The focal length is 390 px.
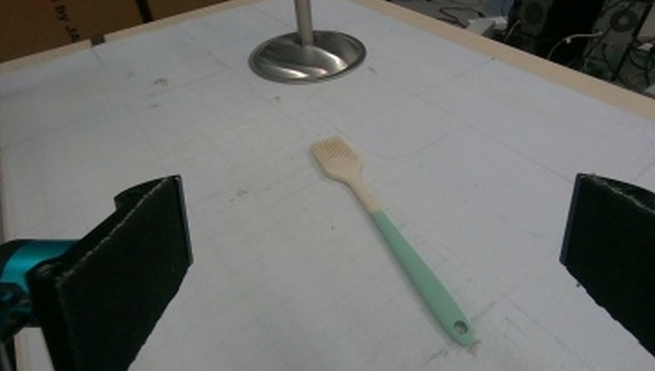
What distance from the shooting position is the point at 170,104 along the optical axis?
16.99 inches

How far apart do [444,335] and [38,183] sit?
0.35 meters

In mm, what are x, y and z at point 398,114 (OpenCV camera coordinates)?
(71, -70, 385)

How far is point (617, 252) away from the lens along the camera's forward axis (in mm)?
74

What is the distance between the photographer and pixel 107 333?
0.201ft

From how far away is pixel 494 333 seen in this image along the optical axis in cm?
22.2

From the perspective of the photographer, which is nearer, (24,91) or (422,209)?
(422,209)

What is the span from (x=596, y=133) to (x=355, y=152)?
21.7cm

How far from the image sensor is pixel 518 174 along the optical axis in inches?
12.34

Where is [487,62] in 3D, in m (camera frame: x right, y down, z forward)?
(0.189, -0.145, 0.454)

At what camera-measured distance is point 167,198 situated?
0.08 m

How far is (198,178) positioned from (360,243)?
0.509 feet

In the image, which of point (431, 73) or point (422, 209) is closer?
point (422, 209)

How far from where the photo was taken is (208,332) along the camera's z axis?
0.23 metres

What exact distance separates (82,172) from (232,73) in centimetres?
20.3

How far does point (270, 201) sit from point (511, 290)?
7.06 inches

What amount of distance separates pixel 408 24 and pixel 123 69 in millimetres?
389

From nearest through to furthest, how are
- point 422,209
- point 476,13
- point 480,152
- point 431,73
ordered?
point 422,209 < point 480,152 < point 431,73 < point 476,13

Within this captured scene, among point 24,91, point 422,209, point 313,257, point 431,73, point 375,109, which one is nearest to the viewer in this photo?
point 313,257

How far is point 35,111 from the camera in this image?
1.448 ft

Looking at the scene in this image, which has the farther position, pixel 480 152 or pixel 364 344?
pixel 480 152

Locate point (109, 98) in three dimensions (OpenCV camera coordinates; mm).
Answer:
(-250, -100, 450)

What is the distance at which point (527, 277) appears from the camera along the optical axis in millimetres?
246
